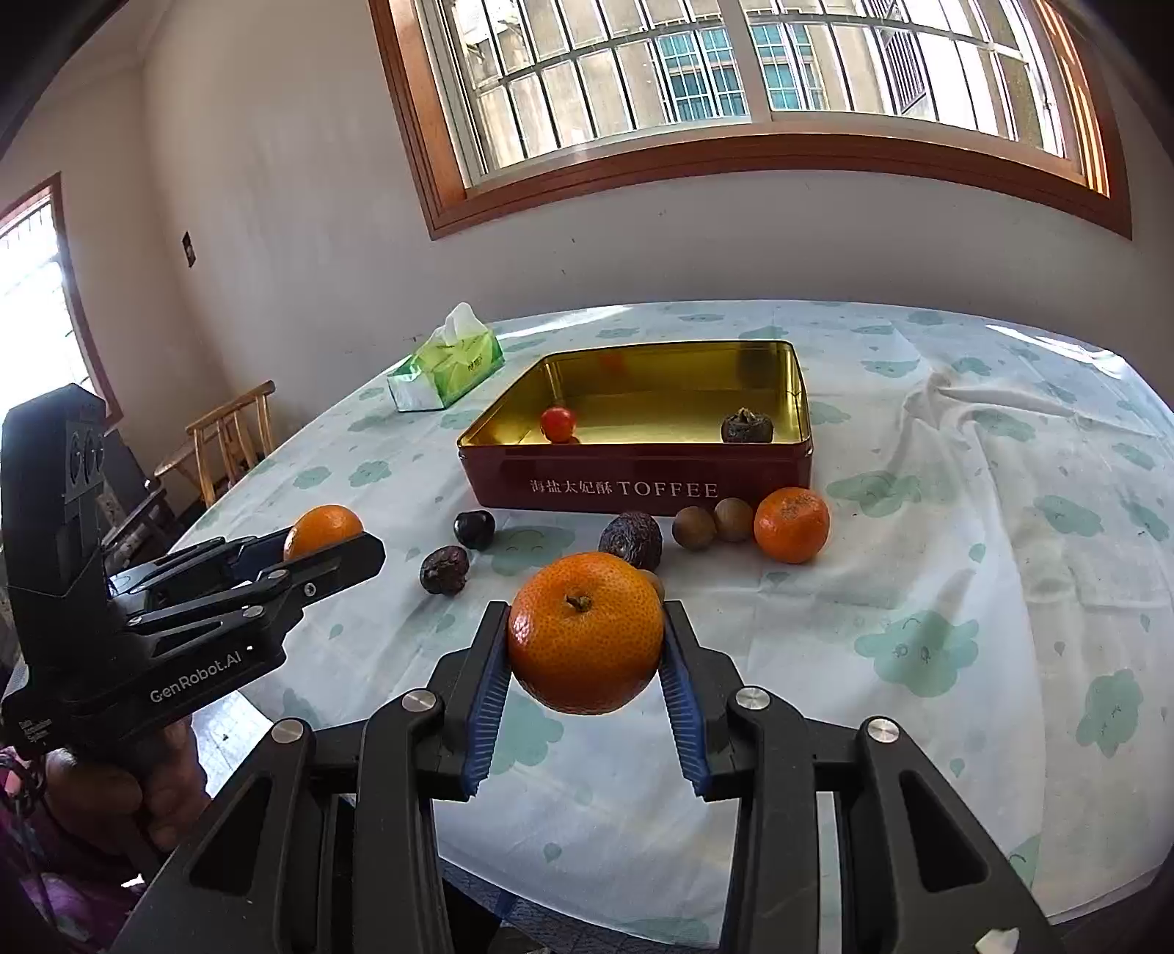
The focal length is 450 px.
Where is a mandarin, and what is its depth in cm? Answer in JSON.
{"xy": [585, 624], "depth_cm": 9.7}
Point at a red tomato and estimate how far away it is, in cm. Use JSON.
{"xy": [556, 422], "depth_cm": 36.6}
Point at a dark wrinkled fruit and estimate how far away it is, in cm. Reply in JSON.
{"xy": [633, 534], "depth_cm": 23.0}
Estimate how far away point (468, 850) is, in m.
0.139
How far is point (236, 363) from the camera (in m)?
1.794
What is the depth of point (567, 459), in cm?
27.5
